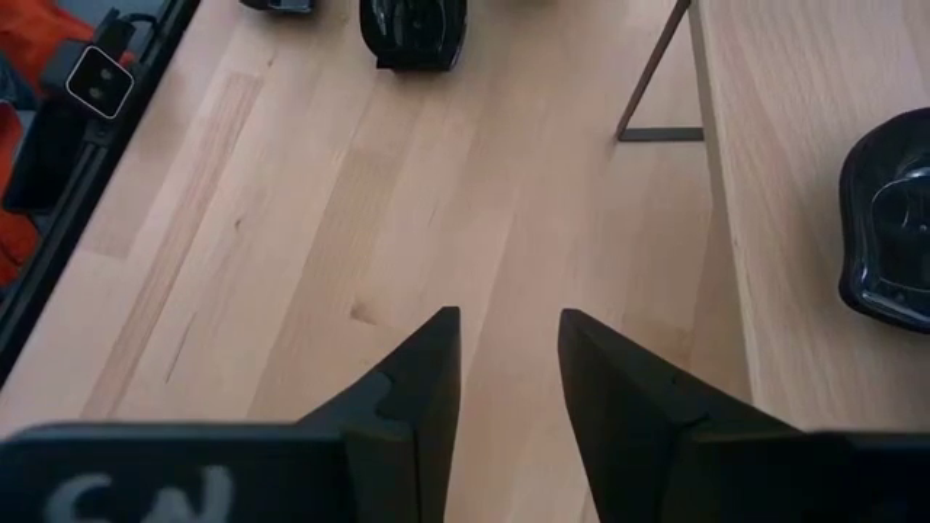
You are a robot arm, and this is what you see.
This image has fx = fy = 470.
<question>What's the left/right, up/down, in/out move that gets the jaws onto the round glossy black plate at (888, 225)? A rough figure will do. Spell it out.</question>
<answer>Right thirteen centimetres; up one centimetre; forward six centimetres</answer>
